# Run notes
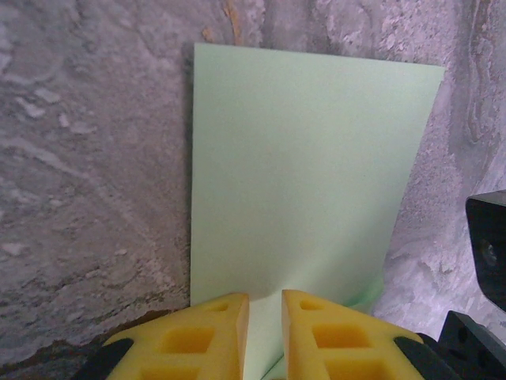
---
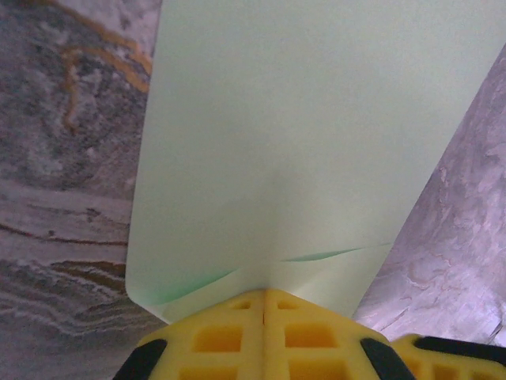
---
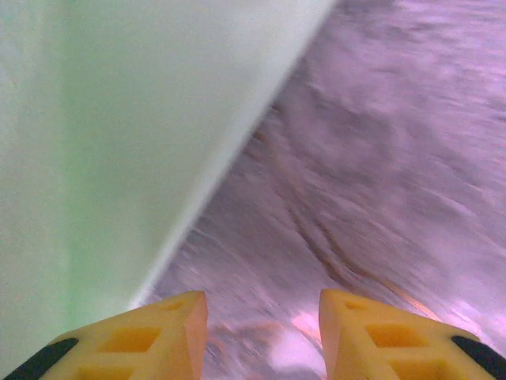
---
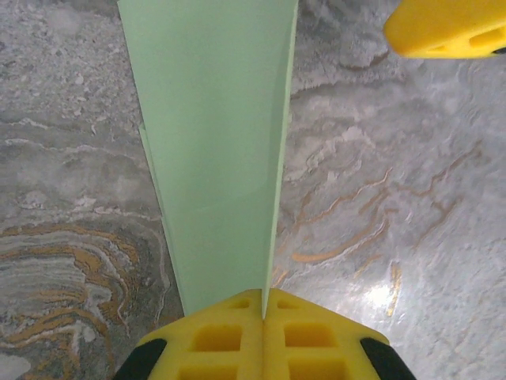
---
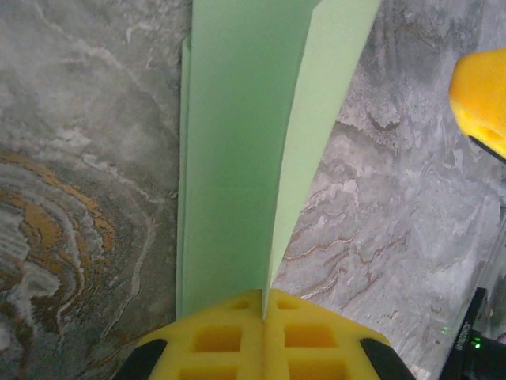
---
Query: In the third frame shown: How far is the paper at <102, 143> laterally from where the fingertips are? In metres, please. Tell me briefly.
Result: Close to 0.058 m to the left.
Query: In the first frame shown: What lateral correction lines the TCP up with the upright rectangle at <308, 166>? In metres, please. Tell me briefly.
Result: Best guess: 0.013 m to the right.
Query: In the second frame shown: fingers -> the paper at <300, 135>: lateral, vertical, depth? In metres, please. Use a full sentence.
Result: It needs 0.009 m to the right, 0.052 m up and 0.001 m forward.
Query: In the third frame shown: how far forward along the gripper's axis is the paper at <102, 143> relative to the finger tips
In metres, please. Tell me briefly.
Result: That'd be 0.040 m.
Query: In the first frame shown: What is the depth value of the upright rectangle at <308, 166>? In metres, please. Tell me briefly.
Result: The upright rectangle at <308, 166> sits about 0.085 m away.
